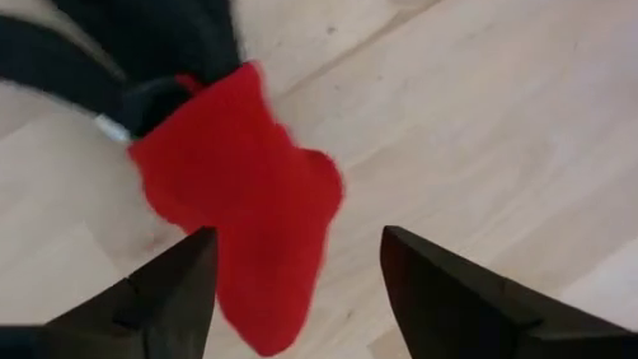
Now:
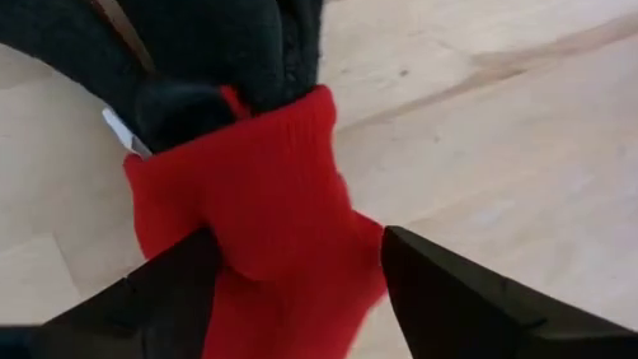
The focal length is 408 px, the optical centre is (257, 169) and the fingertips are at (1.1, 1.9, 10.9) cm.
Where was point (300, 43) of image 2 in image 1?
[222, 35]
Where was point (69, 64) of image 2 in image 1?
[62, 88]
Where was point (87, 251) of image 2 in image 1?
[112, 231]
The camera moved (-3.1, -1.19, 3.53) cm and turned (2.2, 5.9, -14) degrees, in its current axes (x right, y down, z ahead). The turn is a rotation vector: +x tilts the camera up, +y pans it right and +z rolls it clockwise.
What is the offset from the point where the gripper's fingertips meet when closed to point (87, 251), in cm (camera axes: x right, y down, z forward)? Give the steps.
In image 1: (112, 231)
Lens distortion: small
With the camera's turn undone = (112, 231) rotated by (-2.2, -5.9, 14) degrees = (49, 206)
Shift in y = 206 - 251 = -45 px
Pixels from centre = 206 - 169 = 37 px
Depth = (focal length · move down - pixels from centre · move ahead) / shift = (408 · (-1.19) - 37 · 3.53) / (-45) = (-485.52 - 130.61) / (-45) = -616.13 / (-45) = 13.7 cm
Right of the camera = (x - centre x) · depth / focal length = (87 - 257) · 13.7 / 408 = -5.7 cm
Down from the camera = (y - centre y) · depth / focal length = (251 - 169) · 13.7 / 408 = 2.8 cm
Offset = (right, down, depth) - fingertips = (-5.7, 2.8, 13.7) - (1.1, 1.9, 10.9) = (-6.8, 0.9, 2.8) cm
Would the fingertips close on that exact spot? no
